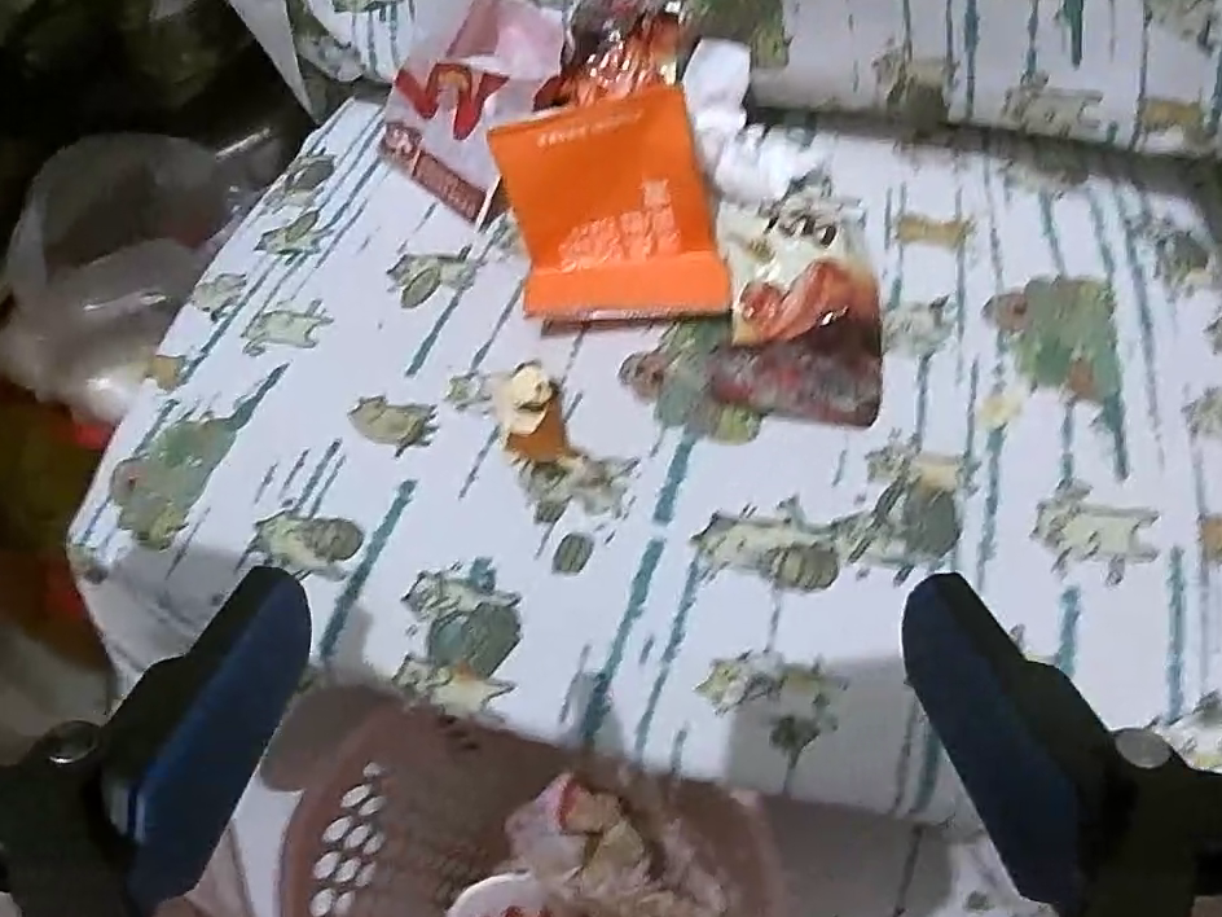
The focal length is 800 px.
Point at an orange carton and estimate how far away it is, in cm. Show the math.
Location: (616, 219)
Edges: (587, 102), (633, 320)
Span in pixels = √((633 − 587)² + (320 − 102)²) = 223 px
Actual span ≈ 9.8 cm
Distance = focal length × actual span / span in pixels = 800 × 9.8 / 223 = 35.2 cm
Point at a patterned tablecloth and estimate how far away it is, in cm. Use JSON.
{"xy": [1104, 615], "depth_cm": 22.8}
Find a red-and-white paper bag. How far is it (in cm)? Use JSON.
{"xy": [455, 109], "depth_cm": 42.8}
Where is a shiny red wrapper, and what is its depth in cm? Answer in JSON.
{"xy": [804, 323], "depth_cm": 32.9}
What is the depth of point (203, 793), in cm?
7.4
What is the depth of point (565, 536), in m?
0.29
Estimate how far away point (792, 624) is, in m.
0.25
